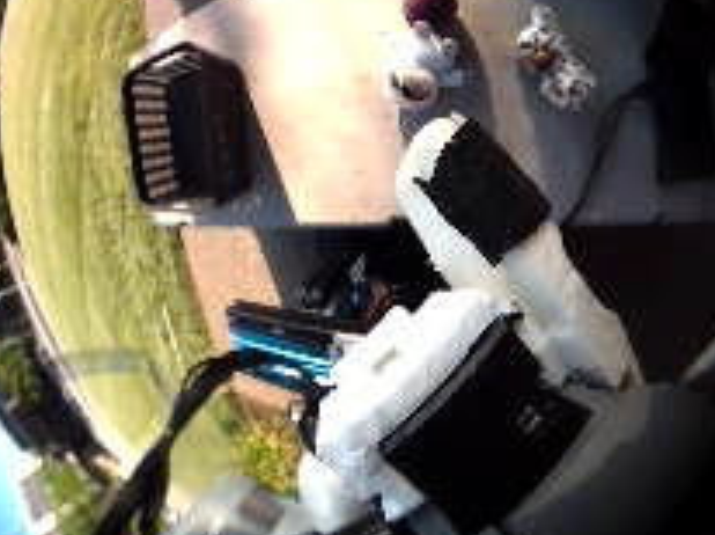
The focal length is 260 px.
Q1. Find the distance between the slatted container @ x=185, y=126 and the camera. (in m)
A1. 0.51

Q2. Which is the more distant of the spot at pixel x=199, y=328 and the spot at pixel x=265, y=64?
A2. spot at pixel x=199, y=328

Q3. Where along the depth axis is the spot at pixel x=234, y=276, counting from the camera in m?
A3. 1.42

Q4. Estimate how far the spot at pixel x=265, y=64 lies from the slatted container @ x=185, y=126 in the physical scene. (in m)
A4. 0.28

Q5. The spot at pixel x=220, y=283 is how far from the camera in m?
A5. 1.48

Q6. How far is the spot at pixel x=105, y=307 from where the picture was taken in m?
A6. 2.33

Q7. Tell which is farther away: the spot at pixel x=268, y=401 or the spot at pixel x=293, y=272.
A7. spot at pixel x=268, y=401

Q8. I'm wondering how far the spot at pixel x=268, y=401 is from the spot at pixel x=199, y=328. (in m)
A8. 0.77

